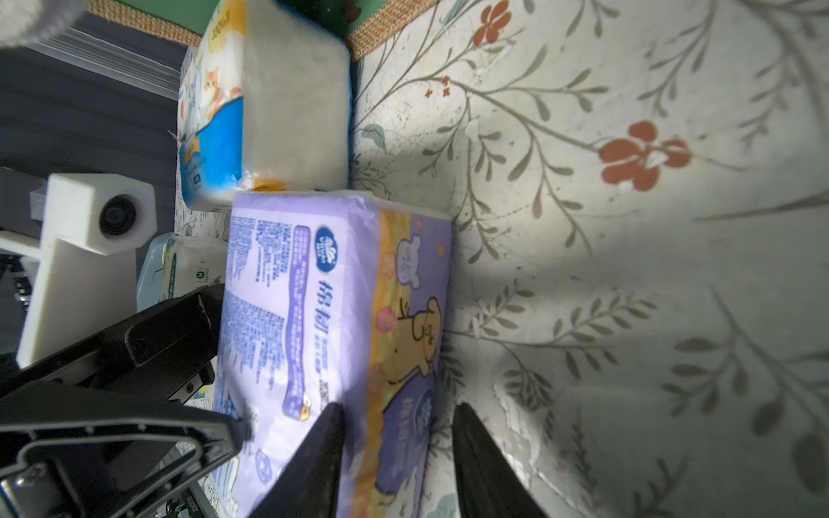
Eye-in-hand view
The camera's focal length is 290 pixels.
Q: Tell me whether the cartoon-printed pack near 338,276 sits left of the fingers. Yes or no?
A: Yes.
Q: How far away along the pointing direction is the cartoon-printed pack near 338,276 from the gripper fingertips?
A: 17 mm.
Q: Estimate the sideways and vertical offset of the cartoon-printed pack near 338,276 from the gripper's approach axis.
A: 21 mm to the left, 41 mm up.
